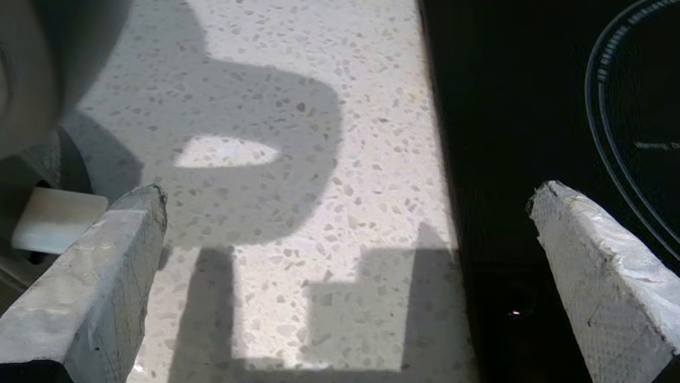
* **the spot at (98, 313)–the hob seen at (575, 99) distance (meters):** 0.207
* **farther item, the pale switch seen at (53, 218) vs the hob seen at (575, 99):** hob
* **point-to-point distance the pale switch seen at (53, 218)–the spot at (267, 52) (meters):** 0.126
